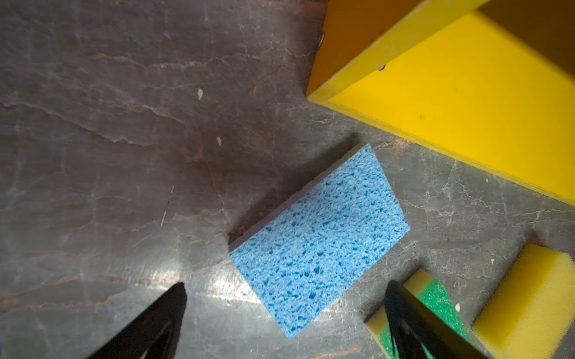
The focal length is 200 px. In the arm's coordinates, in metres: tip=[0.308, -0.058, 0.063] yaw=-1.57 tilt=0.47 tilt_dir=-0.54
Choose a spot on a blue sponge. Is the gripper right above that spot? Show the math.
Blue sponge: pixel (300, 257)
Going straight down, the gripper lands at: (270, 256)
Offset right in the image ≈ 0.021 m
Offset up in the image ≈ -0.003 m
Image right, in the arm's axes = (cos(yaw), sin(yaw)) = (cos(-1.57), sin(-1.57)) = (0.001, -1.000)
Image up, in the arm's axes = (-sin(yaw), cos(yaw)) = (1.000, 0.001)
Move = offset right * image right + offset up * image up = 0.021 * (0.001, -1.000) + (-0.003) * (1.000, 0.001) = (-0.003, -0.021) m
Goal = tip + move = (0.308, -0.058) + (-0.003, -0.021) = (0.305, -0.079) m
Distance to move = sqrt((-0.003)^2 + (-0.021)^2) = 0.021 m
Lined up (within 0.02 m)? 0.021 >= 0.02, so no
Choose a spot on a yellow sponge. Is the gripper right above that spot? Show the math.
Yellow sponge: pixel (522, 324)
Going straight down, the gripper lands at: (270, 256)
Offset right in the image ≈ 0.232 m
Offset up in the image ≈ -0.082 m
Image right, in the arm's axes = (cos(yaw), sin(yaw)) = (cos(-1.57), sin(-1.57)) = (0.001, -1.000)
Image up, in the arm's axes = (-sin(yaw), cos(yaw)) = (1.000, 0.001)
Move = offset right * image right + offset up * image up = 0.232 * (0.001, -1.000) + (-0.082) * (1.000, 0.001) = (-0.082, -0.232) m
Goal = tip + move = (0.308, -0.058) + (-0.082, -0.232) = (0.226, -0.290) m
Distance to move = sqrt((-0.082)^2 + (-0.232)^2) = 0.246 m
Lined up (within 0.02 m)? 0.246 >= 0.02, so no
